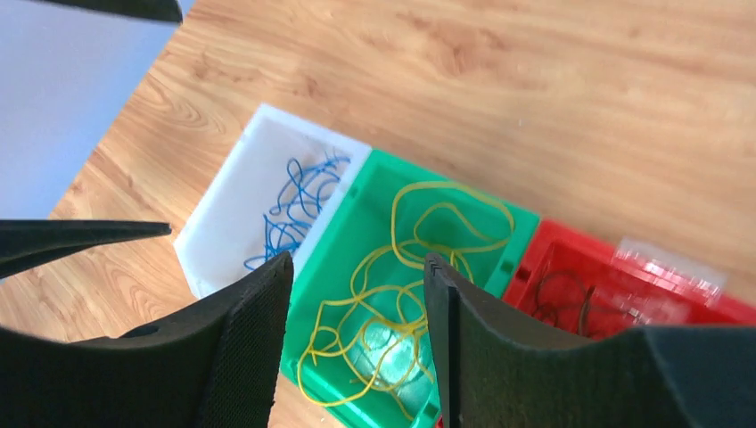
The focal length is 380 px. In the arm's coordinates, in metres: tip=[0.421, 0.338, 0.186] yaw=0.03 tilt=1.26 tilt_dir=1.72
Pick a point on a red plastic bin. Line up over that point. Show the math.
Red plastic bin: pixel (571, 274)
Going straight down, the gripper lands at: (443, 311)
Error right in the image ≈ 0.090 m
Error up in the image ≈ 0.016 m
Image right, in the arm's axes = (cos(yaw), sin(yaw)) = (cos(0.03), sin(0.03)) = (1.000, 0.030)
Image up, in the arm's axes = (-sin(yaw), cos(yaw)) = (-0.030, 1.000)
Move = error right * image right + error up * image up = 0.090 * (1.000, 0.030) + 0.016 * (-0.030, 1.000) = (0.090, 0.019) m
New position = tip + move = (0.421, 0.338) + (0.090, 0.019) = (0.511, 0.357) m
Distance to move = sqrt(0.090^2 + 0.019^2) = 0.092 m
Lined up before the move (within 0.02 m)? 0.092 >= 0.02, so no
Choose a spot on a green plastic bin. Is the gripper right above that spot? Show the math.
Green plastic bin: pixel (357, 229)
Going straight down, the gripper lands at: (443, 311)
Error right in the image ≈ -0.048 m
Error up in the image ≈ 0.053 m
Image right, in the arm's axes = (cos(yaw), sin(yaw)) = (cos(0.03), sin(0.03)) = (1.000, 0.030)
Image up, in the arm's axes = (-sin(yaw), cos(yaw)) = (-0.030, 1.000)
Move = error right * image right + error up * image up = -0.048 * (1.000, 0.030) + 0.053 * (-0.030, 1.000) = (-0.050, 0.052) m
New position = tip + move = (0.421, 0.338) + (-0.050, 0.052) = (0.371, 0.390) m
Distance to move = sqrt((-0.050)^2 + 0.052^2) = 0.072 m
Lined up (within 0.02 m)? 0.072 >= 0.02, so no
